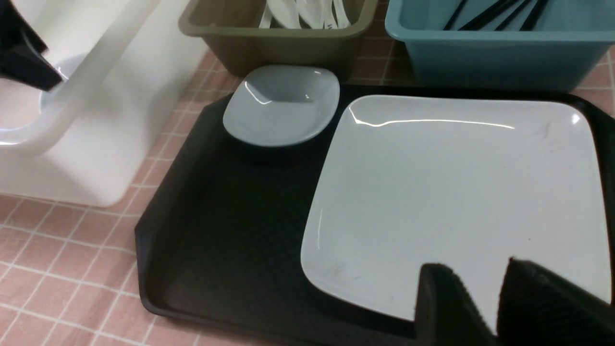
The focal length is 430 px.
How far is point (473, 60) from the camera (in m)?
0.453
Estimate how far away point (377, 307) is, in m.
0.371
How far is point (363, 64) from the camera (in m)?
0.570
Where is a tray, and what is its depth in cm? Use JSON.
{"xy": [218, 231], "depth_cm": 45.1}
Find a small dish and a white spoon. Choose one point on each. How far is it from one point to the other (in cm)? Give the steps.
Small dish: pixel (282, 105), depth: about 54.0 cm
White spoon: pixel (282, 17), depth: about 61.5 cm
Offset in the image plane: about 13.6 cm
Depth offset = 61.5 - 54.0 = 7.5 cm
Straight-line distance = sqrt(offset in the image plane^2 + depth offset^2) = sqrt(13.6^2 + 7.5^2) = 15.5 cm
